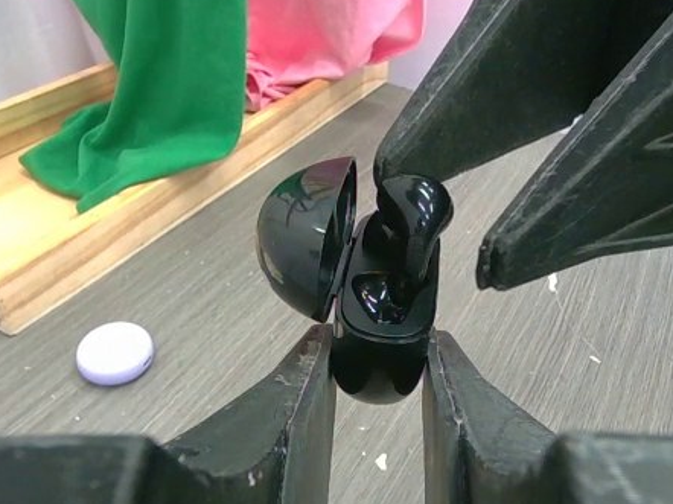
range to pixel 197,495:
0.05 m.
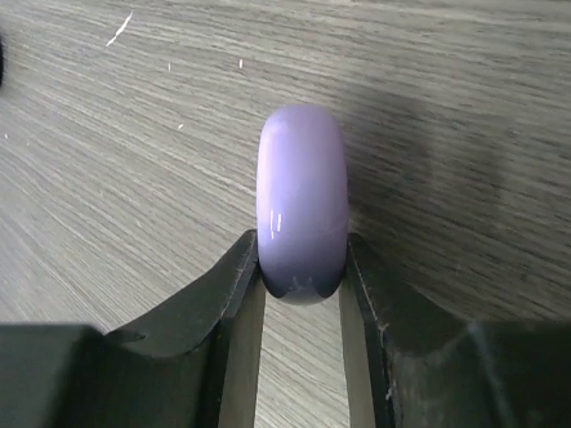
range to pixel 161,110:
0.21 m.
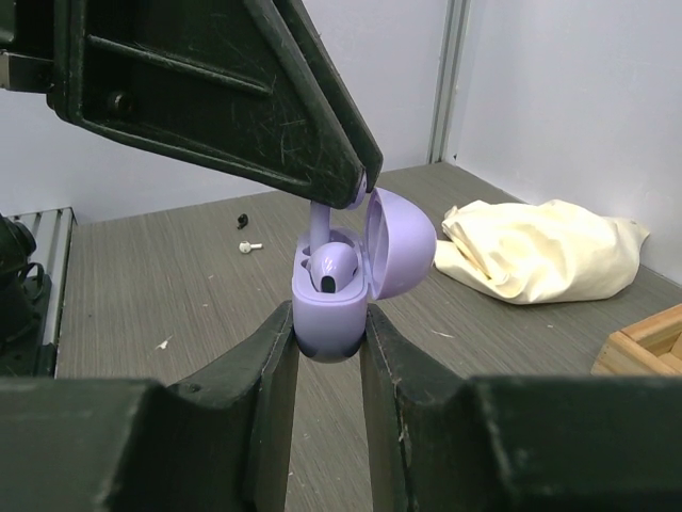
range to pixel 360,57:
0.75 m.
